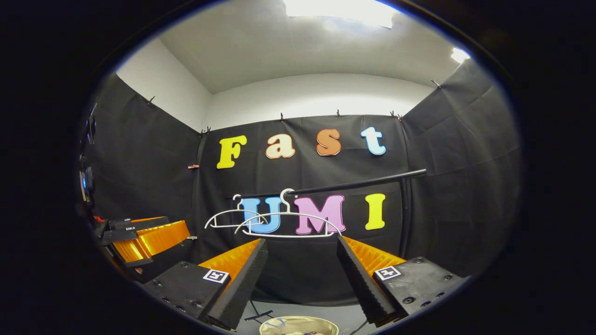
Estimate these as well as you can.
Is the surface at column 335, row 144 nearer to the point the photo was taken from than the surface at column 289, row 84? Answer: yes
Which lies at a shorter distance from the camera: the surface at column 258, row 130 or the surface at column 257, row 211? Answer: the surface at column 257, row 211
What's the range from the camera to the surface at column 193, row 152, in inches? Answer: 42.6 inches
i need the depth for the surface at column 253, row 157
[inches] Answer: 43.6 inches
